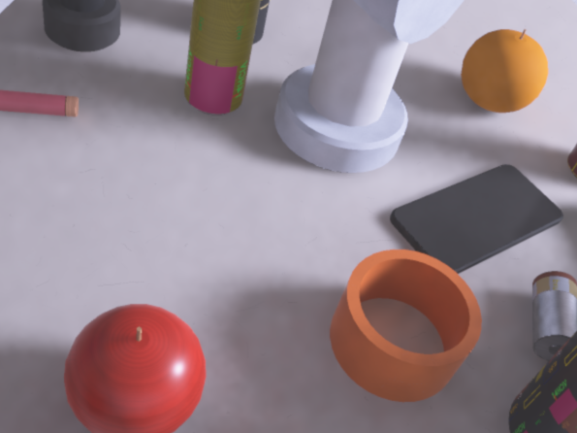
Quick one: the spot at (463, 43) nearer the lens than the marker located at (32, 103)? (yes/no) no
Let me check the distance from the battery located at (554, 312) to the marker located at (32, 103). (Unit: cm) It comes to 43.6 centimeters.
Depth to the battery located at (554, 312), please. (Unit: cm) It's roughly 50.0 centimeters from the lens.
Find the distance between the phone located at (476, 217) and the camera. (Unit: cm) Its depth is about 58.4 centimeters.
